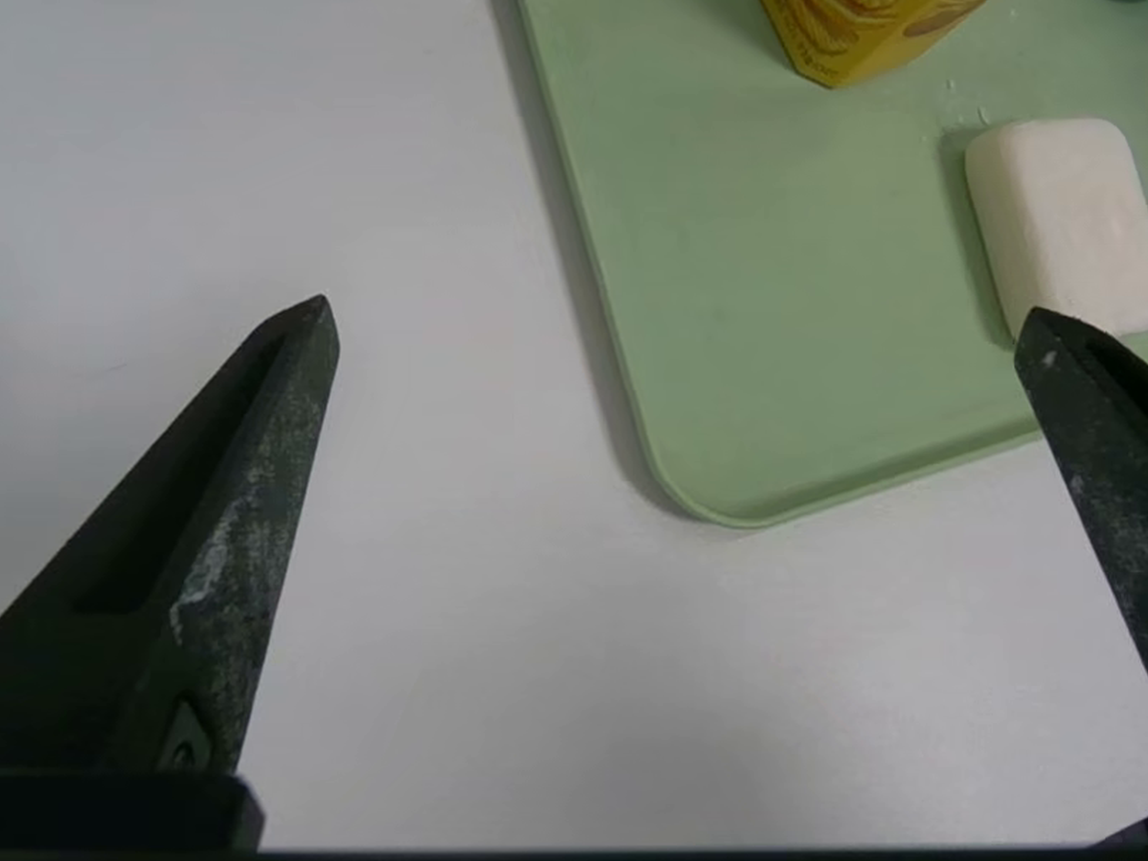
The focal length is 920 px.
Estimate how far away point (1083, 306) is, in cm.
32.6
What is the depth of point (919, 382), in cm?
33.1
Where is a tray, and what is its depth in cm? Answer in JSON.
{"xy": [810, 332], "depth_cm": 32.2}
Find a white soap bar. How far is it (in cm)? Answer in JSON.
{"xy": [1050, 168], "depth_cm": 33.4}
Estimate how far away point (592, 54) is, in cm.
31.9
